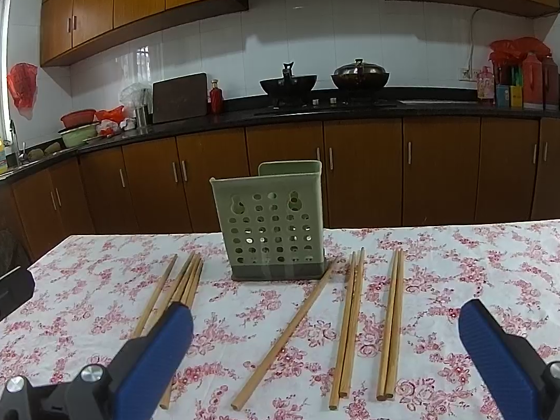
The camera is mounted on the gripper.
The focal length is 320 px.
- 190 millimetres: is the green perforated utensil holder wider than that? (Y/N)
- N
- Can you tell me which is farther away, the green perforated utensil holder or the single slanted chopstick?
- the green perforated utensil holder
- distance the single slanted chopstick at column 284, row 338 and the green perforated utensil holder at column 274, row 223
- 143 millimetres
